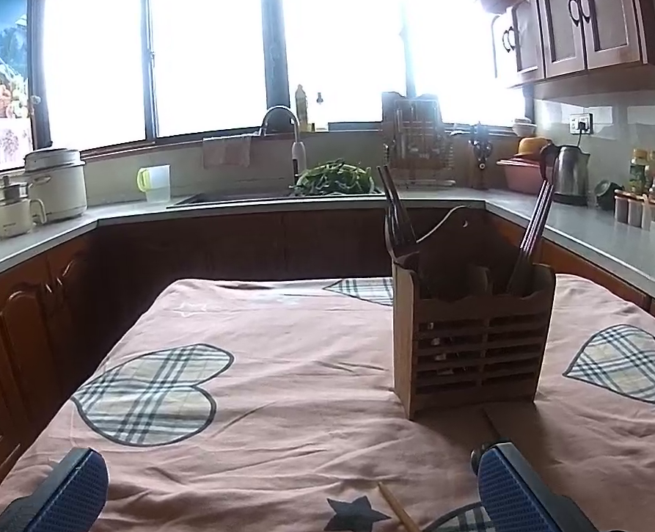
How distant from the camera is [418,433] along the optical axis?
1.247 ft

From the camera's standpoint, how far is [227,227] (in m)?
1.57

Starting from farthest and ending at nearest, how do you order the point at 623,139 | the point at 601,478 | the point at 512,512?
the point at 623,139 > the point at 601,478 > the point at 512,512

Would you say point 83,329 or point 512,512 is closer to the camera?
point 512,512

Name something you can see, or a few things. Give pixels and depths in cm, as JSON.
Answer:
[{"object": "pink tablecloth", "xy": [251, 416], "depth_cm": 40.7}]

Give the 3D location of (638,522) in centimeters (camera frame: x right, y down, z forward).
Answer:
(24.0, 17.9, 23.8)

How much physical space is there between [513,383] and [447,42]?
86.06 inches

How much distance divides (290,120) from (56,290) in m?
1.25

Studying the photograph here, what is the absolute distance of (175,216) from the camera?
156.0 centimetres

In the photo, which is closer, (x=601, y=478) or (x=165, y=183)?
(x=601, y=478)

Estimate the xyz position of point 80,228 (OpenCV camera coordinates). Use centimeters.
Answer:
(-86.3, -15.2, 142.8)

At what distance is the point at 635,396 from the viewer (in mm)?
403

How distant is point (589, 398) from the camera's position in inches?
16.16

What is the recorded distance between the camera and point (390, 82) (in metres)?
2.17

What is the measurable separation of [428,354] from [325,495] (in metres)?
0.16

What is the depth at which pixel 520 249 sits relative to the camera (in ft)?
1.47

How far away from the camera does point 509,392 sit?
0.41 m

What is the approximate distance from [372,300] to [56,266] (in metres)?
1.10
